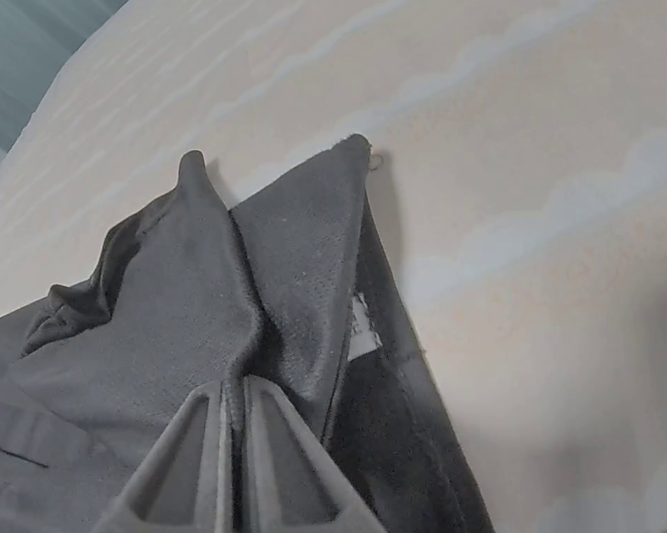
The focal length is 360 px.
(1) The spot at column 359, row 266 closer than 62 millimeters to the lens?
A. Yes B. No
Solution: B
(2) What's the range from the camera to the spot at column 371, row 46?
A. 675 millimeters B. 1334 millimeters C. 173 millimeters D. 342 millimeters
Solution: C
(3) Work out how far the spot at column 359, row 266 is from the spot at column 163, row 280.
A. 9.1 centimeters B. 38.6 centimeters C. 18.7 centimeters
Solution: A
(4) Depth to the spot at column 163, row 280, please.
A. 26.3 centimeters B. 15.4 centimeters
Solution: B
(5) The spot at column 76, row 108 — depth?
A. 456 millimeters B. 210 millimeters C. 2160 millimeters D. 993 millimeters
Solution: A
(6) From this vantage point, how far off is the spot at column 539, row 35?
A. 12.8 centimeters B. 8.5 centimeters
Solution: A
